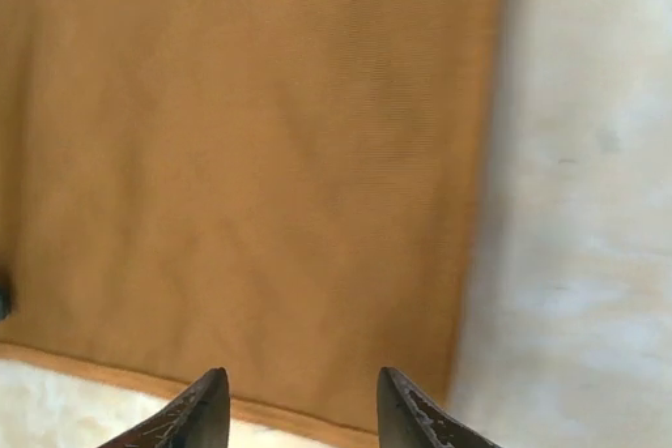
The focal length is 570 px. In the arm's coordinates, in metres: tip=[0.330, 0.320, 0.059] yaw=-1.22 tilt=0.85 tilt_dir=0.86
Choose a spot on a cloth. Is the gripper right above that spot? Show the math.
Cloth: at (208, 141)
Going straight down, the gripper lands at: (363, 348)
Error right in the picture ≈ -0.058 m
Error up in the picture ≈ 0.067 m
Picture right, in the arm's axes = (cos(yaw), sin(yaw)) = (cos(-1.22), sin(-1.22)) = (0.344, -0.939)
Picture up, in the arm's axes = (-sin(yaw), cos(yaw)) = (0.939, 0.344)
Move = error right × picture right + error up × picture up = -0.058 × (0.344, -0.939) + 0.067 × (0.939, 0.344) = (0.043, 0.078) m
Goal = tip + move = (0.330, 0.320) + (0.043, 0.078) = (0.373, 0.398) m
Length of the move = √(0.043² + 0.078²) = 0.089 m
Lined up (within 0.02 m)? 0.089 ≥ 0.02, so no
